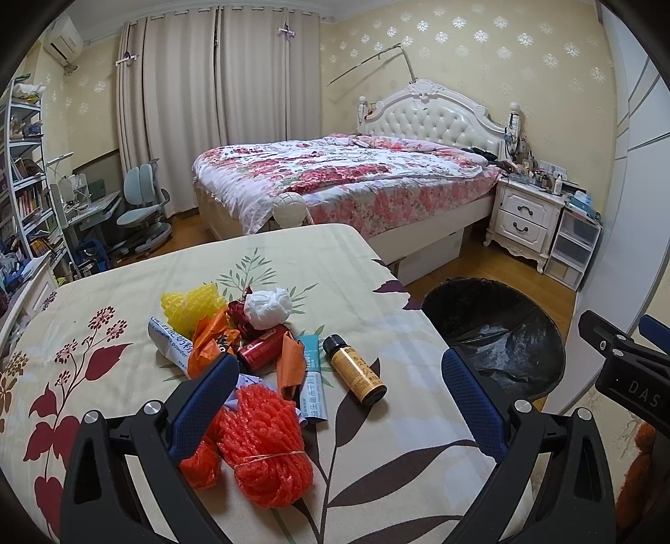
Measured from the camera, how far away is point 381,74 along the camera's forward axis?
2.21 m

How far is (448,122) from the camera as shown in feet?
6.10

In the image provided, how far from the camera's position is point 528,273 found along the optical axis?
1.44 metres

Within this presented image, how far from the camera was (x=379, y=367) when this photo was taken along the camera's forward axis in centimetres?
22.5

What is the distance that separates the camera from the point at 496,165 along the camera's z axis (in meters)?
1.52

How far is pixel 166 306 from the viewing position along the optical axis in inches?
8.75

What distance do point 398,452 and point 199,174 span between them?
180.8 cm

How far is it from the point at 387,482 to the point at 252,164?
1.41m

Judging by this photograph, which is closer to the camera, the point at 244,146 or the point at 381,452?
the point at 381,452

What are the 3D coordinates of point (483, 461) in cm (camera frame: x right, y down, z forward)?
(11.6, 14.3, 14.0)

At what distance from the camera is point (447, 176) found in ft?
3.73

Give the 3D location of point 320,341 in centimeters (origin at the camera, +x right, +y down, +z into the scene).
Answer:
(-1.6, 5.9, 25.0)

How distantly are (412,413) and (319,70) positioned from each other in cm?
373.4

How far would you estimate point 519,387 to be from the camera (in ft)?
1.02

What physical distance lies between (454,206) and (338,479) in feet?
4.52

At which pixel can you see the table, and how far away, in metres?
(398, 335), 0.257 metres

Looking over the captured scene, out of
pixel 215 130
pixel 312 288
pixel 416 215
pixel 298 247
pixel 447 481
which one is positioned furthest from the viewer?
pixel 215 130

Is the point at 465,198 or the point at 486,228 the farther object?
the point at 486,228
